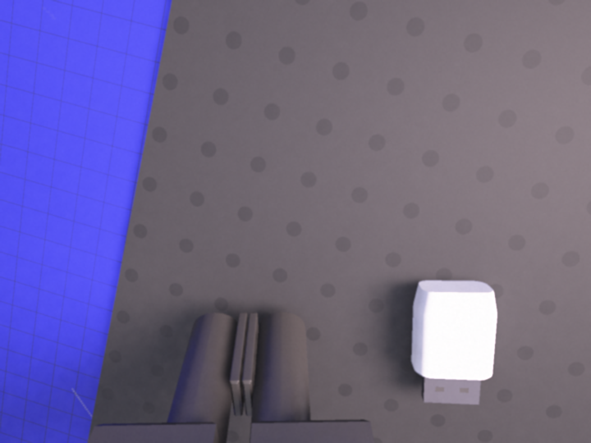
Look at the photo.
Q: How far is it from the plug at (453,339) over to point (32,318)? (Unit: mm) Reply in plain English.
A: The distance is about 125 millimeters.
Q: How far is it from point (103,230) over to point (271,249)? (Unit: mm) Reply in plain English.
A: The distance is about 51 millimeters.
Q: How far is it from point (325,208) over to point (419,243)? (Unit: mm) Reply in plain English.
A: The distance is about 26 millimeters.
